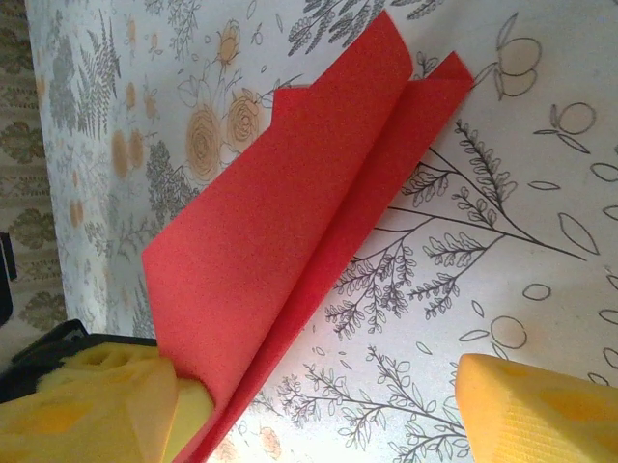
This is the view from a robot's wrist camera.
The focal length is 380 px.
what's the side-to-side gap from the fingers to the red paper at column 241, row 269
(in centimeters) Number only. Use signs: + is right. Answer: -2.3
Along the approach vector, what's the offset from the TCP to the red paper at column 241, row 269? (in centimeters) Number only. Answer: 3.6
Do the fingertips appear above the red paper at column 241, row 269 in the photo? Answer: no
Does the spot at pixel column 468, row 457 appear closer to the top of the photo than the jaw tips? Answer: no
